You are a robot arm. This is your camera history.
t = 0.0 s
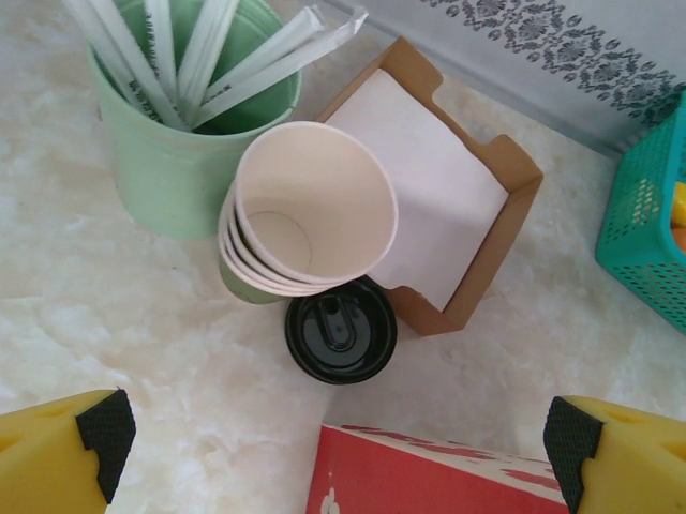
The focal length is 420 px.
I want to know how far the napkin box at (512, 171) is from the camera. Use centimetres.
Maybe 45.1 centimetres.
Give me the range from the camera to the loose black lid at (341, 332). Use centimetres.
Roughly 34.7 centimetres.
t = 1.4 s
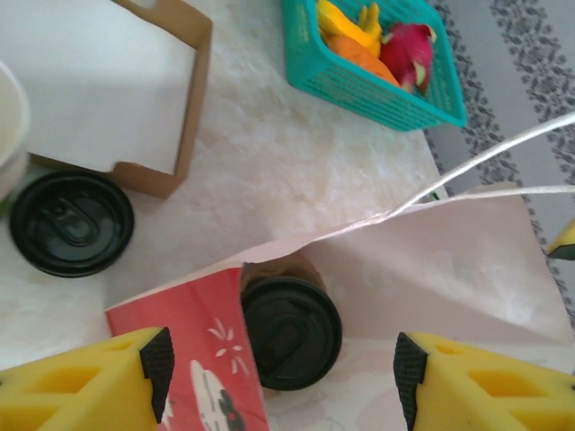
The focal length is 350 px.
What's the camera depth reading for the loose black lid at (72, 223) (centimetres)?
It's roughly 29.8 centimetres from the lens.
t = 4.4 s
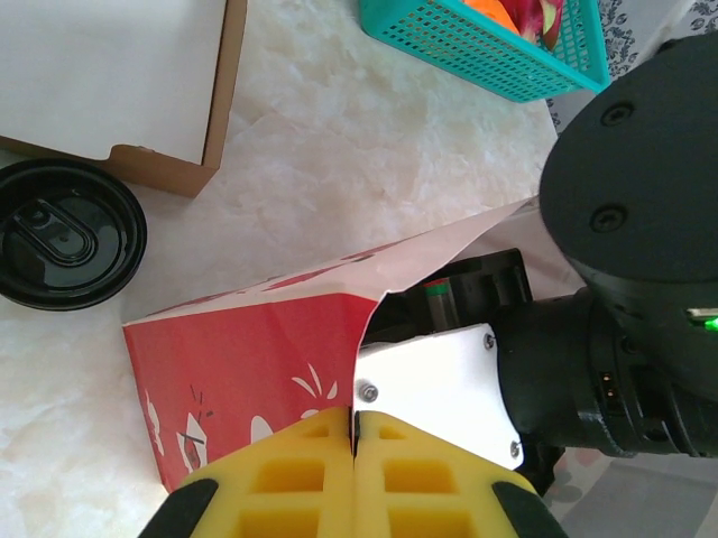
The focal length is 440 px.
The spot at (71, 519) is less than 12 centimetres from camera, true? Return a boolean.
False
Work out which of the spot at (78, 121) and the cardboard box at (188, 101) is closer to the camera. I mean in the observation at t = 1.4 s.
The closer one is the spot at (78, 121).
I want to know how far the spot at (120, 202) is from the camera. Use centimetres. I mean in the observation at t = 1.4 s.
The spot at (120, 202) sits about 30.8 centimetres away.
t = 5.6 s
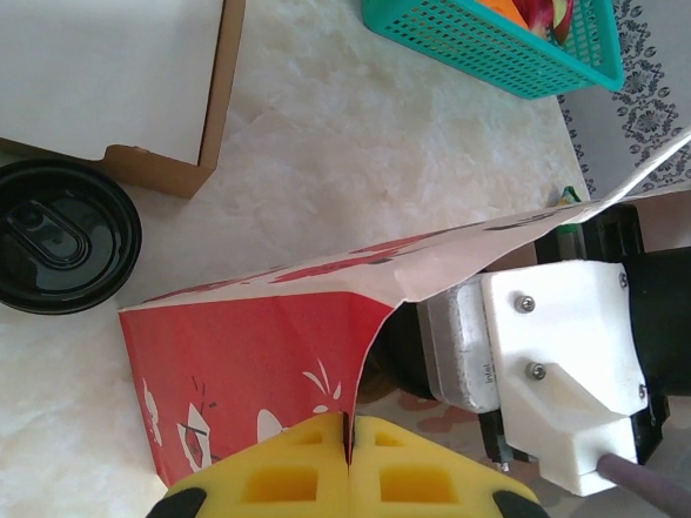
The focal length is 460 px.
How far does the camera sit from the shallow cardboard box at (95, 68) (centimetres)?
Somewhere near 31.2 centimetres.
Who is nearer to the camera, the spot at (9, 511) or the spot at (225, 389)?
The spot at (225, 389).
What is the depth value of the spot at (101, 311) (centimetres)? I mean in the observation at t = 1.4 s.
The camera is 30.9 centimetres from the spot at (101, 311).
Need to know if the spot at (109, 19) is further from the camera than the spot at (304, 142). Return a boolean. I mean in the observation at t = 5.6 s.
False
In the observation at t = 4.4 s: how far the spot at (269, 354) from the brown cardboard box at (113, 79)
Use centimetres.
Looks like 27.9 centimetres.
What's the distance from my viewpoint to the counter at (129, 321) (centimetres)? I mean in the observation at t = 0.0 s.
About 30.9 centimetres.
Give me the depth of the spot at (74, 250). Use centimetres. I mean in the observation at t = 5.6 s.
Maybe 27.4 centimetres.
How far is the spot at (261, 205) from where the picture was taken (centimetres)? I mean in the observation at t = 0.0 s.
Looks like 29.5 centimetres.
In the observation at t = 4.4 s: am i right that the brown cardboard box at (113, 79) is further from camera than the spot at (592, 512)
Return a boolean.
True
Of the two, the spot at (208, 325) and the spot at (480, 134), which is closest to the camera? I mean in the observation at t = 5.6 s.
The closer one is the spot at (208, 325).
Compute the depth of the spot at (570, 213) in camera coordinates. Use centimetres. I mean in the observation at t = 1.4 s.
Roughly 63.1 centimetres.
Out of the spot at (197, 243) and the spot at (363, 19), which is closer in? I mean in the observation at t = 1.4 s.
It's the spot at (197, 243).
